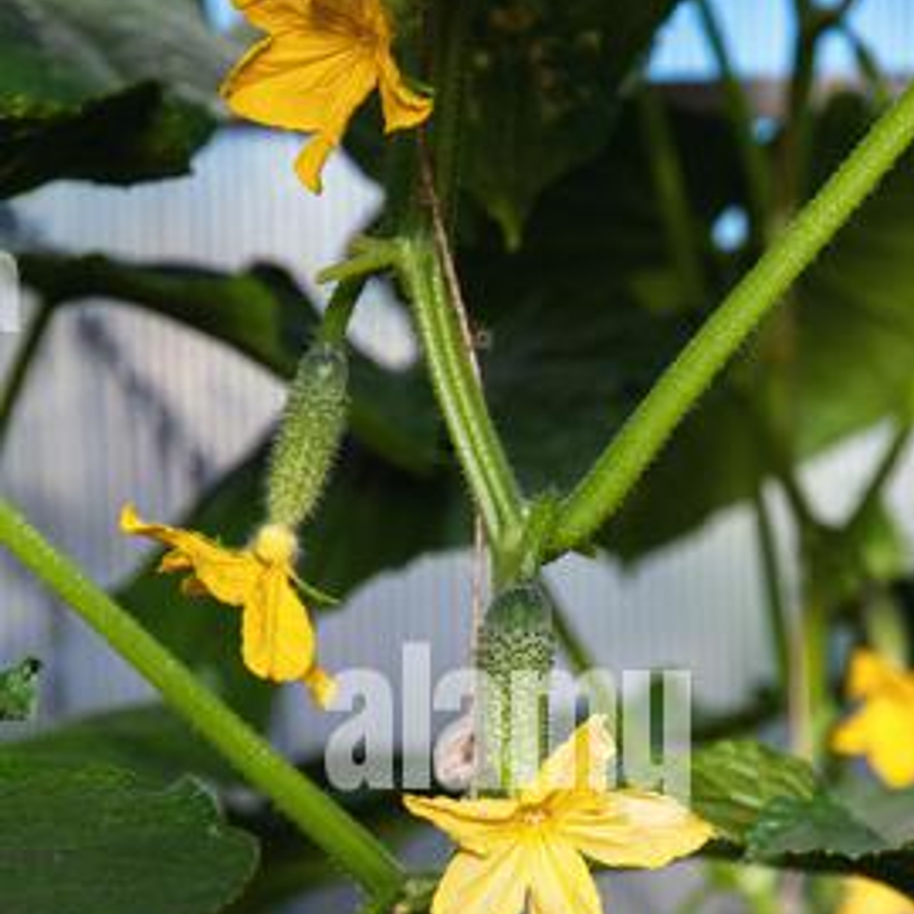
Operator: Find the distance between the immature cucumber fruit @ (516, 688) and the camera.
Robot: The camera is 61.9 centimetres from the immature cucumber fruit @ (516, 688).
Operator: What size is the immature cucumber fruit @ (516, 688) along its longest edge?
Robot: Somewhere around 3.6 centimetres.
